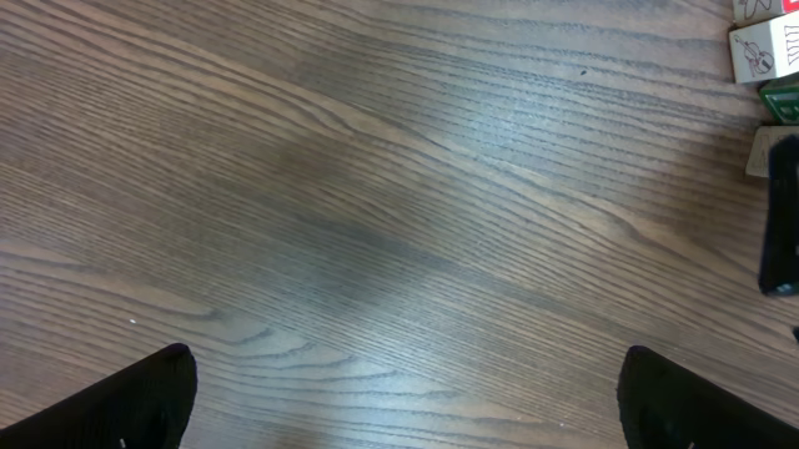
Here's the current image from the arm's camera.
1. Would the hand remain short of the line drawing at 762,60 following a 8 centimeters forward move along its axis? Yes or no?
Yes.
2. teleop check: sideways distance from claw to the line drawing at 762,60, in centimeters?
19.8 centimeters to the right.
